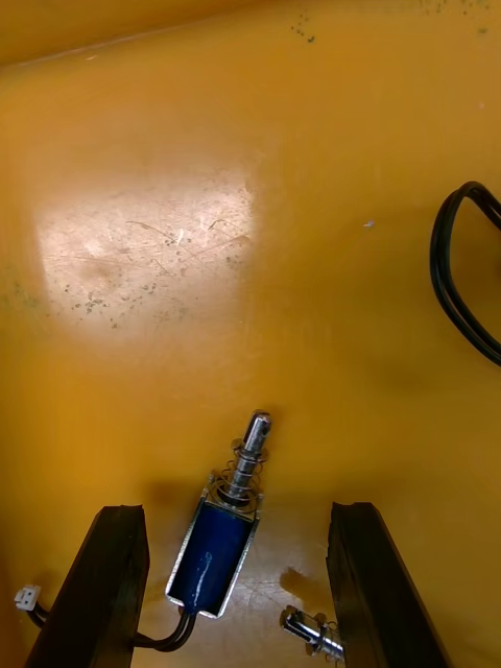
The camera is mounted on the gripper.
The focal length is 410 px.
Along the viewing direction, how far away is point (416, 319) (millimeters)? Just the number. 100
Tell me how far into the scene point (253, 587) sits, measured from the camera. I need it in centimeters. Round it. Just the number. 11
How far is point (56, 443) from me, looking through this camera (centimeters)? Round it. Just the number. 11
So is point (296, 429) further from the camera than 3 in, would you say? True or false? true
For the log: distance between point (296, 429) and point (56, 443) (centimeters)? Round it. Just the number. 7
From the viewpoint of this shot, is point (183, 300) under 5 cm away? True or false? false
